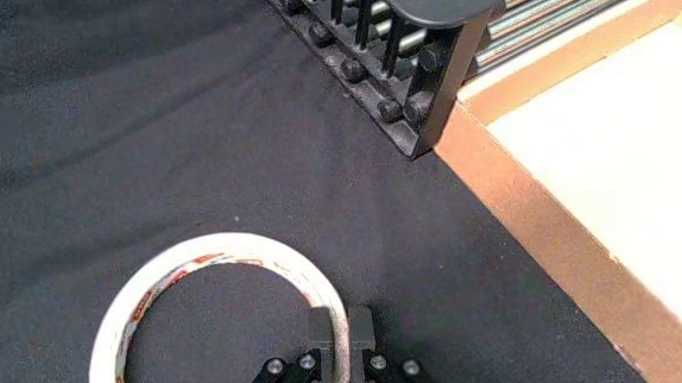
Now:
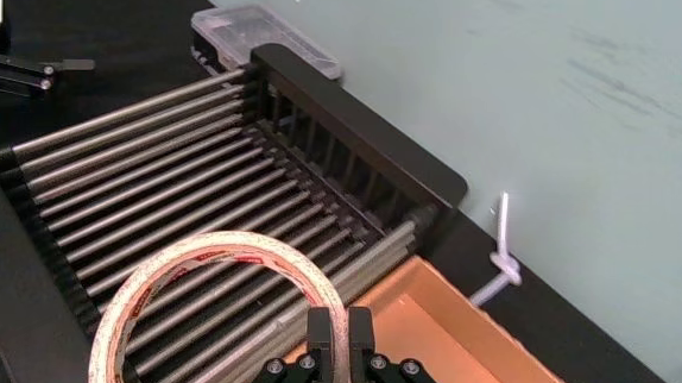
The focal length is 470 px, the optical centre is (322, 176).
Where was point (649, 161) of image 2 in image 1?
out of view
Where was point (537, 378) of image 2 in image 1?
out of view
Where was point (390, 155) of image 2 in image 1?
out of view
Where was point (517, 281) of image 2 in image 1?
out of view
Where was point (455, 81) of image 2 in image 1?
out of view
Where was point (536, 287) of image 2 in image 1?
out of view
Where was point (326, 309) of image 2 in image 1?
on the gripper
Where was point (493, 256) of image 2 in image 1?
out of view
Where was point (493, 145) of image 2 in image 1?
out of view
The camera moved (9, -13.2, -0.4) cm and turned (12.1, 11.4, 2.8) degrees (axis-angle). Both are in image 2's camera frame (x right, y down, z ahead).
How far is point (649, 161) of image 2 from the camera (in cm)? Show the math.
Match in image 1: out of view, so can't triangulate
Depth ≈ 29.1 cm
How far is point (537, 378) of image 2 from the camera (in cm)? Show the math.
Match in image 1: out of view, so can't triangulate
Depth ≈ 28.7 cm
